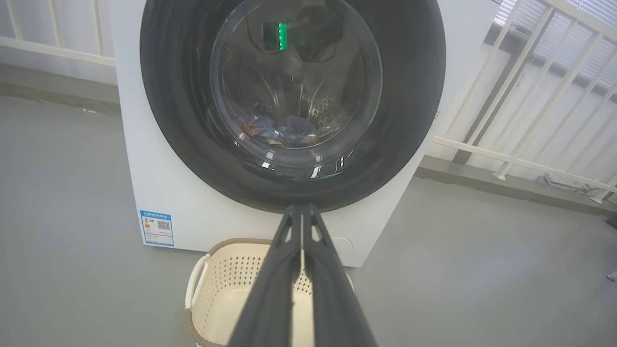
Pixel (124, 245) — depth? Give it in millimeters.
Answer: 578 mm
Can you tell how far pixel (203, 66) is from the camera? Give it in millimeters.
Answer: 382 mm
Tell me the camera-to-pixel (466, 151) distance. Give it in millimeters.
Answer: 1673 mm
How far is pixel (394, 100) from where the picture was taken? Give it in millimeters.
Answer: 400 mm
